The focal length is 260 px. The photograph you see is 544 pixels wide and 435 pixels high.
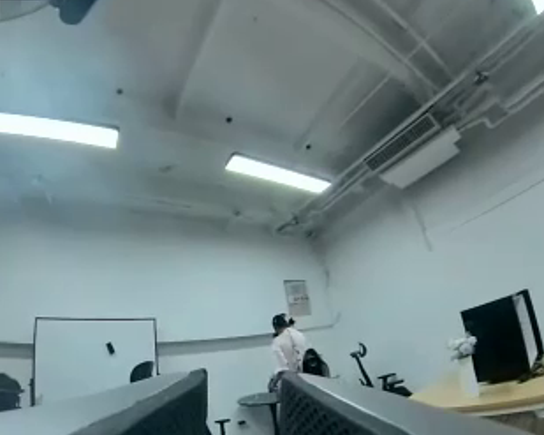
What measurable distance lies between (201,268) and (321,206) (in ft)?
6.305

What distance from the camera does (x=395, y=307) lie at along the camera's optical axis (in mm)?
3383

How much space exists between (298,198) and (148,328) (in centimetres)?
282.5

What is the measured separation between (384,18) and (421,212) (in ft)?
7.588

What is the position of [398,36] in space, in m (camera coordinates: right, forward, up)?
(1.250, 2.264, 1.773)

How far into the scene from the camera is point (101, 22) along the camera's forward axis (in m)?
1.603

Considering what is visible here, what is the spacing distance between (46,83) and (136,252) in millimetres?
2079

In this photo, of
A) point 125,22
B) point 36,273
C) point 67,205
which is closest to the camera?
point 125,22

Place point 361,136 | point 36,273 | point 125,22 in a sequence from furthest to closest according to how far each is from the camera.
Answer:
point 361,136 → point 36,273 → point 125,22

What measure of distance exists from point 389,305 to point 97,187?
4130 millimetres

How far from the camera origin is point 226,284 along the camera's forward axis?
344.8cm

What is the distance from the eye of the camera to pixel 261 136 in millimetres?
3052

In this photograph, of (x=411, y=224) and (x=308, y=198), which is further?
(x=308, y=198)

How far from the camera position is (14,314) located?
1.895 m

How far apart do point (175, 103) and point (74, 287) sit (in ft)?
7.392

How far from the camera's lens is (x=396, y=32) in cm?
223.3

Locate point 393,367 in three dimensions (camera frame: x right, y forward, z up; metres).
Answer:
(1.714, 3.180, -2.005)

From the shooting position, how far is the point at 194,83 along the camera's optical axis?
2.318 meters

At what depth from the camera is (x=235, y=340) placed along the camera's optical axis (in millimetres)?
3172

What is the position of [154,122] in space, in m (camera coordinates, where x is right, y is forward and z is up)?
(-1.192, 2.528, 1.004)

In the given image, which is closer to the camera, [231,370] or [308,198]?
[231,370]

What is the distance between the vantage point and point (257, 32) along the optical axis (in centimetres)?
206.1

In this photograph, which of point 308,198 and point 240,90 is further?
point 308,198
